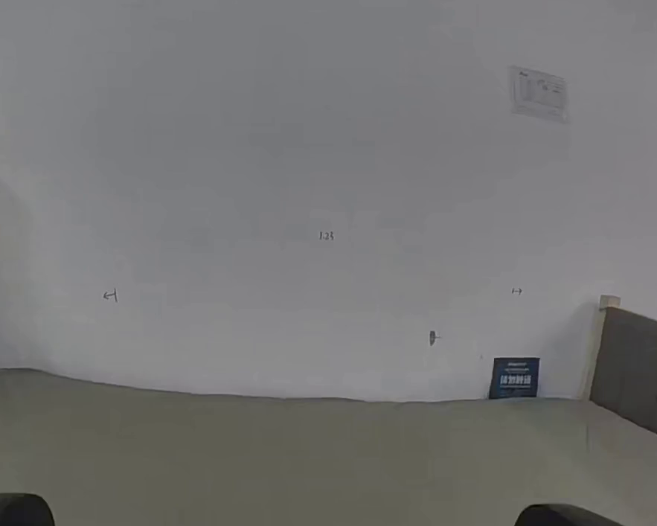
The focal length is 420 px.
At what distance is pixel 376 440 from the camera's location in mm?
921

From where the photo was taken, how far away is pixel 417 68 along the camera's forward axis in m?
1.18

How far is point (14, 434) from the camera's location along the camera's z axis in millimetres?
715

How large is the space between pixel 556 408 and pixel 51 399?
1.46m

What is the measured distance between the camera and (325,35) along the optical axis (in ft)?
3.76

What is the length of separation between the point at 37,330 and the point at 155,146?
0.71m

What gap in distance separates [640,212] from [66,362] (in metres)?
2.04

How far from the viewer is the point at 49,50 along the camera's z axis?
42.00 inches

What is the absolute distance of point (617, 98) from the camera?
1.24 meters

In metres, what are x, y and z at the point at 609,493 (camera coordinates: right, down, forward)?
(0.589, 0.445, 0.656)

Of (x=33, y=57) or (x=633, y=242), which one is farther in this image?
(x=633, y=242)

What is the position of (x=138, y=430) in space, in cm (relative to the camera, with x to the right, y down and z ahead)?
(-43.5, 38.1, 84.9)

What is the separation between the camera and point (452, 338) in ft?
4.10

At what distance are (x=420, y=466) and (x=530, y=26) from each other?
1378 mm

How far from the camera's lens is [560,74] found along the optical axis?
121.9 centimetres

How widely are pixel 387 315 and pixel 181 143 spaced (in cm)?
77.9

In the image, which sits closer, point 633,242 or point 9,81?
point 9,81

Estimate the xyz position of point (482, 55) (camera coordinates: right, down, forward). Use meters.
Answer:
(0.491, -0.659, 1.193)

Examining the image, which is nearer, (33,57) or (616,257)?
(33,57)

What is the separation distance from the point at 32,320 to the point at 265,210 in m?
0.84

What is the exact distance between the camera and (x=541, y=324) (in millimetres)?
1272
